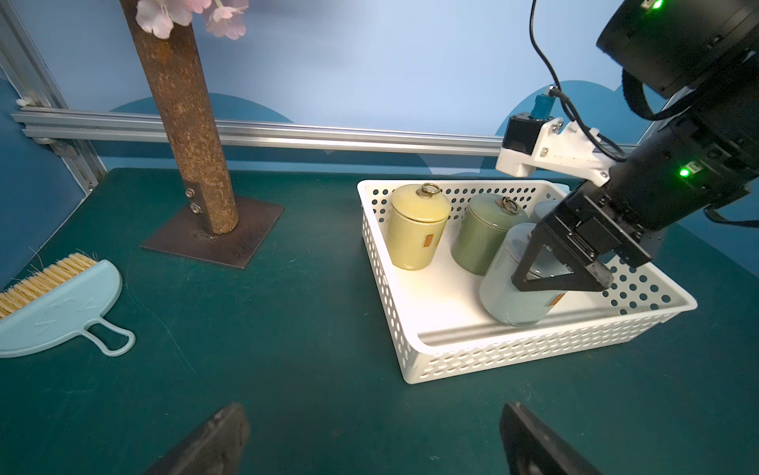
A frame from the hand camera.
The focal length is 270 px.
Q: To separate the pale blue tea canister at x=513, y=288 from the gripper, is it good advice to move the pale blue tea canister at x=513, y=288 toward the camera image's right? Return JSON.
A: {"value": "yes"}
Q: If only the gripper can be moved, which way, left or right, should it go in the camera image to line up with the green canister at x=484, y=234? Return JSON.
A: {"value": "right"}
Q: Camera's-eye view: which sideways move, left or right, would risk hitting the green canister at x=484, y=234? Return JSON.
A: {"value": "right"}
